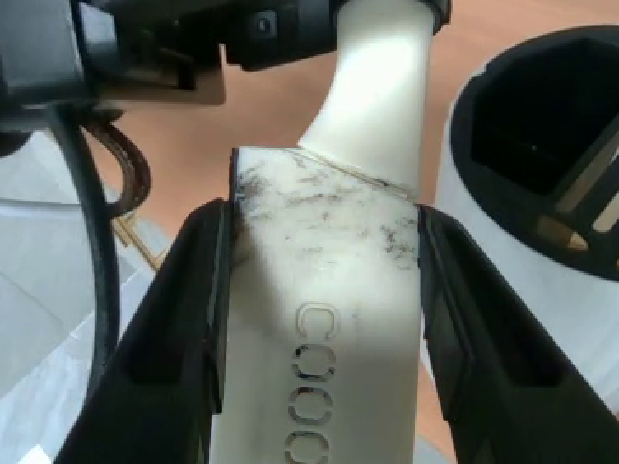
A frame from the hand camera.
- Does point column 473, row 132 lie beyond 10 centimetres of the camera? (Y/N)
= Y
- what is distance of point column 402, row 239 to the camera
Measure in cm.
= 17.2
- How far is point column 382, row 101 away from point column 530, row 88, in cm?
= 11.7
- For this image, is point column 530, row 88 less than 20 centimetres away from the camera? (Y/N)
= N
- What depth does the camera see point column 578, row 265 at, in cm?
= 19.9
